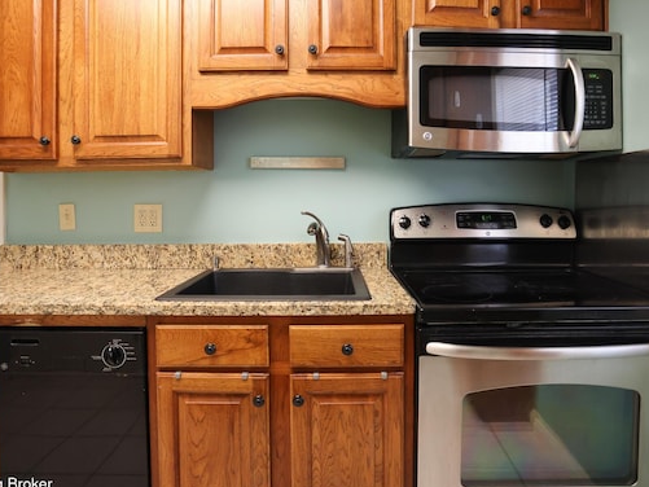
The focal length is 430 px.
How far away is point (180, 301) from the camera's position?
4.12 feet

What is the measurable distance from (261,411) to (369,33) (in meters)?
1.28

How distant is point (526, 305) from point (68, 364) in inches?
51.8

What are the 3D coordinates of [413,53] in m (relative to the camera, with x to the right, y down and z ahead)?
(0.30, -0.63, 1.42)

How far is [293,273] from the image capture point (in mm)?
1769

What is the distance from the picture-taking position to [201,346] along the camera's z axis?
1229mm

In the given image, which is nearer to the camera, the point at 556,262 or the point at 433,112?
the point at 433,112

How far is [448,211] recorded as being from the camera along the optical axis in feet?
5.83

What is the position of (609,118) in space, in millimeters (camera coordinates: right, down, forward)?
(970, -426, 1460)

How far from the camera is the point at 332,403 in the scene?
1.24m

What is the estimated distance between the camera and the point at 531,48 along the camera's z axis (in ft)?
4.70

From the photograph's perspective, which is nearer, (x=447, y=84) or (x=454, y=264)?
(x=447, y=84)

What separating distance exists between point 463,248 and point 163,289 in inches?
46.1

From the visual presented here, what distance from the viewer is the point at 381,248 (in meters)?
1.82

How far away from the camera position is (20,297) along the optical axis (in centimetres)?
131

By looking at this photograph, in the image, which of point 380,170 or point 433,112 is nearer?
point 433,112

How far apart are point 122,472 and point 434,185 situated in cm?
151

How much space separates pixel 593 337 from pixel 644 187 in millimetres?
562

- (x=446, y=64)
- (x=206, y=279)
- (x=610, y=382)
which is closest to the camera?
(x=610, y=382)

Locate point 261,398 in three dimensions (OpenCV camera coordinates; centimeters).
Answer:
(-18, 44, 123)

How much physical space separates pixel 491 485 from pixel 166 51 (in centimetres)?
172

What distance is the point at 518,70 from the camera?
1.44 meters

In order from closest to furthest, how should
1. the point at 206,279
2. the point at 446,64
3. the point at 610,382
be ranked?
the point at 610,382, the point at 446,64, the point at 206,279
